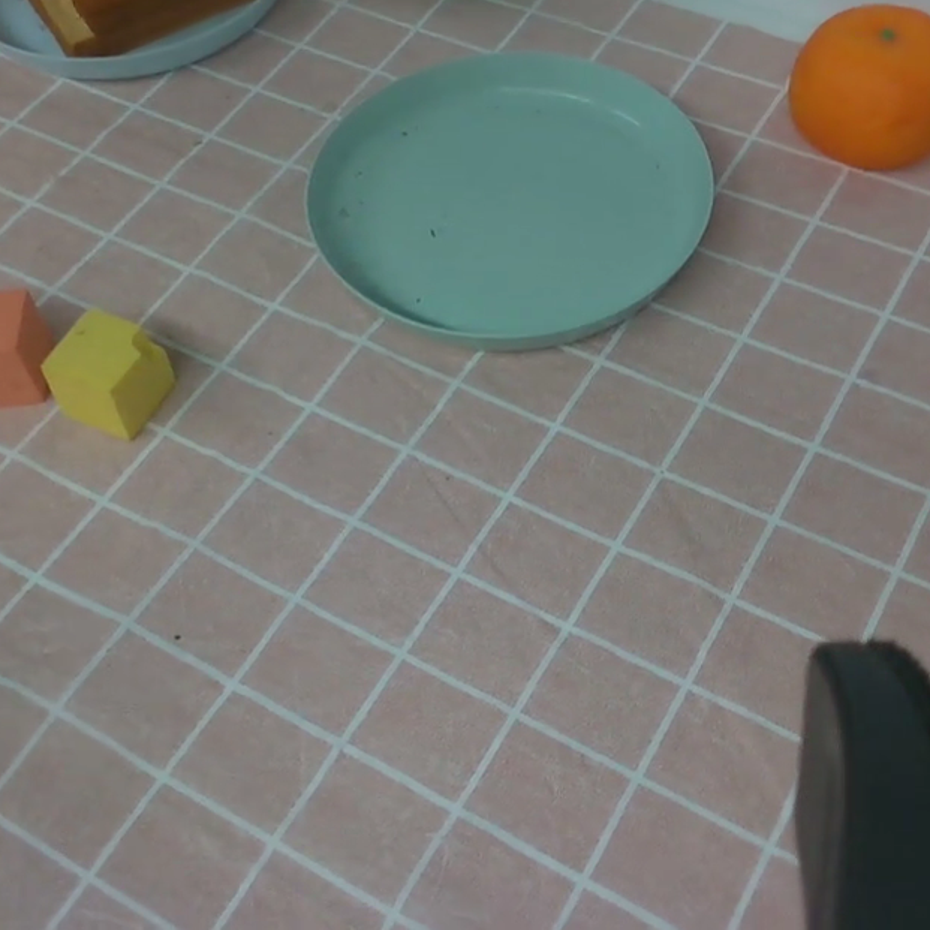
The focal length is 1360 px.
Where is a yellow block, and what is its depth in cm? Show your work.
Location: (107, 366)
Edge pixels: (62, 340), (154, 411)
Size in pixels = sqrt((154 - 62)^2 + (411 - 340)^2) = 116 px
True size ≈ 4.7 cm
Depth = focal length * true size / size in pixels = 1360 * 4.7 / 116 = 55.1 cm
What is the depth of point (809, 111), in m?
0.624
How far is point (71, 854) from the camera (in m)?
0.466
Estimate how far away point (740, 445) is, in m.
0.548
